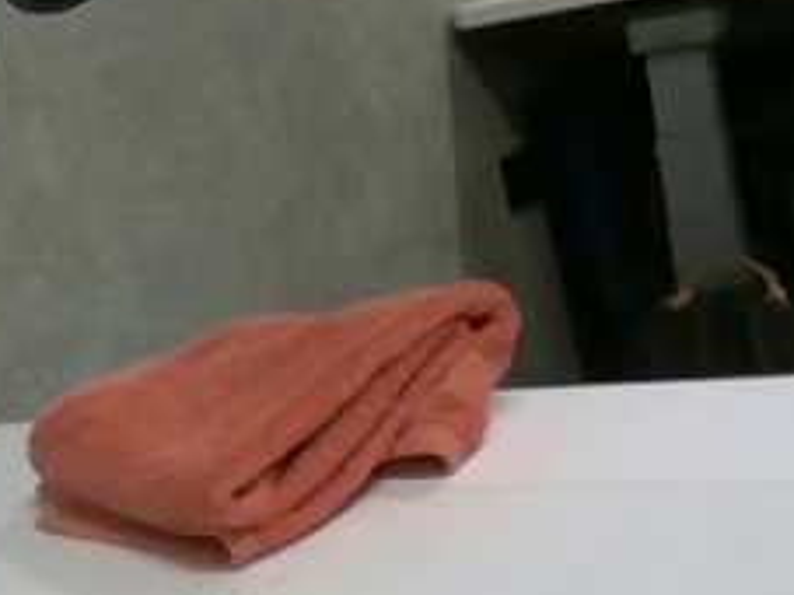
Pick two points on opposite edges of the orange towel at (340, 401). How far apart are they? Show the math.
Actual size ~ 27.9 cm
Edge pixels: (48, 524), (516, 328)
Size in pixels = sqrt((516 - 48)**2 + (524 - 328)**2) = 507 px
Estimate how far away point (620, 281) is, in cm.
197.7
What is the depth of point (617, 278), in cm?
197.4
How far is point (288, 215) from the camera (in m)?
1.403
